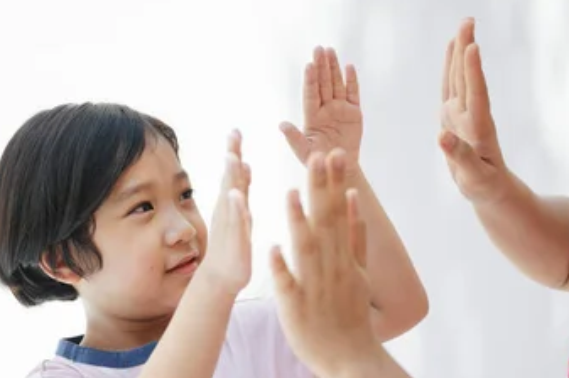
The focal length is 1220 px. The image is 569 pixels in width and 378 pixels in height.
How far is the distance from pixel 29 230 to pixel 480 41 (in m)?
1.32

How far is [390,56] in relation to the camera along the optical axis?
7.69ft

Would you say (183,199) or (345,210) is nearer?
(345,210)

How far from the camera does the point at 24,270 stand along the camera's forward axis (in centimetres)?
134

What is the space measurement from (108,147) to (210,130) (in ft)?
3.03

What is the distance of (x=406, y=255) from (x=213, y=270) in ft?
0.89

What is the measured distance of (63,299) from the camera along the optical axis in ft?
4.61

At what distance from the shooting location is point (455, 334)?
2.40 m

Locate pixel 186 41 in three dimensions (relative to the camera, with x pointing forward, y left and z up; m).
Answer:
(2.19, 0.17, 0.26)

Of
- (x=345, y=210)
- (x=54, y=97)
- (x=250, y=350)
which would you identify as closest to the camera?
(x=345, y=210)

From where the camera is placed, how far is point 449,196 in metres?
2.36

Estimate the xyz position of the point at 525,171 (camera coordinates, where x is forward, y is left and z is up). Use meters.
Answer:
(2.42, -0.47, 0.03)

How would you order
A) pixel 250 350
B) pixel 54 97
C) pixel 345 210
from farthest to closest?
pixel 54 97 → pixel 250 350 → pixel 345 210

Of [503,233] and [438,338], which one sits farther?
[438,338]

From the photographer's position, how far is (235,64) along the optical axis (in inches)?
87.2

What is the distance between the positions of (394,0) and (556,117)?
396mm

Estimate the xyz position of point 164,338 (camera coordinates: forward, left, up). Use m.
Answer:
(1.05, 0.10, -0.13)

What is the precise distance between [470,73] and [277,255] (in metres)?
0.45

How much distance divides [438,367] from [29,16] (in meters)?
1.02

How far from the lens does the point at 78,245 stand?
4.14 feet

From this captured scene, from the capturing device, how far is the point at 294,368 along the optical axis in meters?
1.25

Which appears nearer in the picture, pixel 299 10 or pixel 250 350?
pixel 250 350

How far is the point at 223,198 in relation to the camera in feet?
3.26
